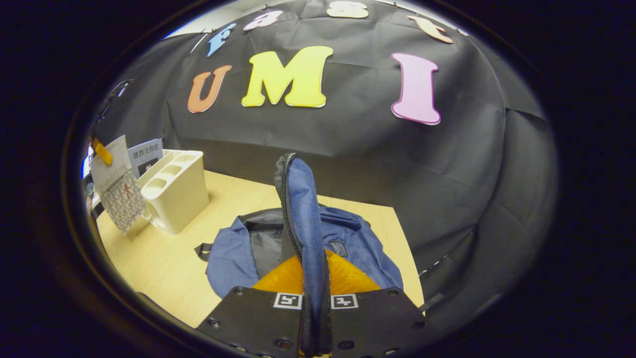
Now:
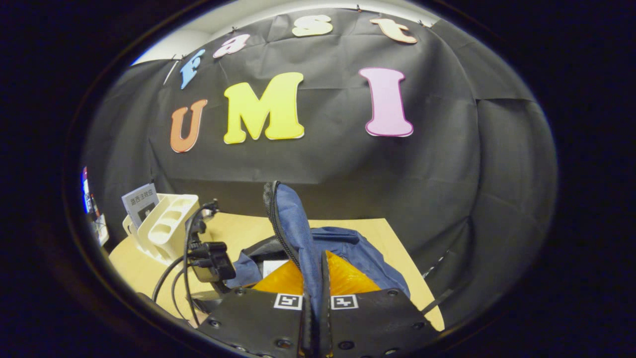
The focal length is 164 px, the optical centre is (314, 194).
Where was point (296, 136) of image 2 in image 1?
[316, 105]
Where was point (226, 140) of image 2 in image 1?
[244, 102]
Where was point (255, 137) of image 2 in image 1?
[274, 102]
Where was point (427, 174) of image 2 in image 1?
[445, 169]
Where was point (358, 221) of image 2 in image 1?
[365, 204]
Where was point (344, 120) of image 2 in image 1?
[370, 97]
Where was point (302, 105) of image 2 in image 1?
[327, 77]
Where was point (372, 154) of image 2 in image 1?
[393, 136]
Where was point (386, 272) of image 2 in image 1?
[382, 265]
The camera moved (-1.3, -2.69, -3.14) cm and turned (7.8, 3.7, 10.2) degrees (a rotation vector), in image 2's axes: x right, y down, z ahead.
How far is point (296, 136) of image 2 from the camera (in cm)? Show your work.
In image 1: (316, 105)
Lens distortion: too large to triangulate
Depth ≈ 52.9 cm
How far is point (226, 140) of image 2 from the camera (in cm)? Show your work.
In image 1: (244, 102)
Lens distortion: too large to triangulate
Depth ≈ 57.7 cm
